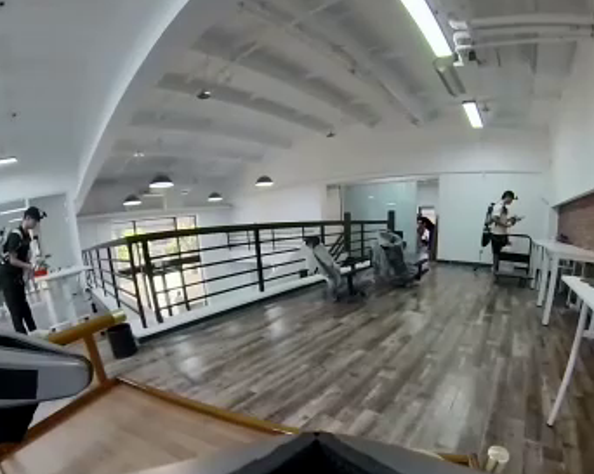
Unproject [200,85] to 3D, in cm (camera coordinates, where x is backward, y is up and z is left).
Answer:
(-419.5, 255.3, 158.6)

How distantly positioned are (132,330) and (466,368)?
2.869 meters

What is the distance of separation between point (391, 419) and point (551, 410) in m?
0.916

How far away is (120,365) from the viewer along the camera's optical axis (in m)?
1.772

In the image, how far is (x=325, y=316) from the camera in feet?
8.489

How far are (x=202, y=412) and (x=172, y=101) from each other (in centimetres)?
551.0

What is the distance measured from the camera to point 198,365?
1.714m

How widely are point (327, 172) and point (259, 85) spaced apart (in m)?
2.537

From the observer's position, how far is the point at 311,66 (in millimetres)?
4081

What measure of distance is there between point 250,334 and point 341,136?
5466mm

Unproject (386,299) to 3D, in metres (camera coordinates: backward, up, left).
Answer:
(-3.061, -0.750, -1.116)

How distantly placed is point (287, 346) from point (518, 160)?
556.1 centimetres

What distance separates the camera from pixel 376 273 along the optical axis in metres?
3.415

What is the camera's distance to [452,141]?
200.22 inches

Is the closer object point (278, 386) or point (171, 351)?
point (278, 386)

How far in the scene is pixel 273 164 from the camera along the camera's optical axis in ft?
22.581

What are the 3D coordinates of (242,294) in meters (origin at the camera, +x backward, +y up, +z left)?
(-3.347, -0.730, 0.727)

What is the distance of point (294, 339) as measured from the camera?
81.61 inches

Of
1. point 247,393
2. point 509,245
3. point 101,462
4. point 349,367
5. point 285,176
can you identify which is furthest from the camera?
point 285,176

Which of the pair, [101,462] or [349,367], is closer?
[101,462]

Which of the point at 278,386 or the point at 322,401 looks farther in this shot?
the point at 278,386

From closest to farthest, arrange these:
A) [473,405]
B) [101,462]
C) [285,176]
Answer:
[101,462] → [473,405] → [285,176]

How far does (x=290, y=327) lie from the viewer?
2354 millimetres
